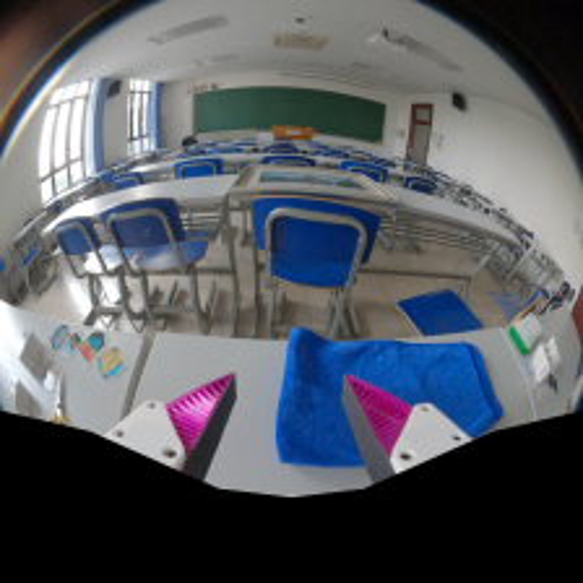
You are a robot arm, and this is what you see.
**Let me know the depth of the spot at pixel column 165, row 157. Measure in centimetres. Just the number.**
219.8

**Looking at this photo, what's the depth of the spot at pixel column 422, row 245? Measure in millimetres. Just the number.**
2325

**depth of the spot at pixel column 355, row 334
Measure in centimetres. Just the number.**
126.4

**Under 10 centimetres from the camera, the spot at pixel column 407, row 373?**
no

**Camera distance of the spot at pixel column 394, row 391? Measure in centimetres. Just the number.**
21.3

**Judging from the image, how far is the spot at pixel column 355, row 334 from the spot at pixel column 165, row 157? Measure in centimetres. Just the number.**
294.3

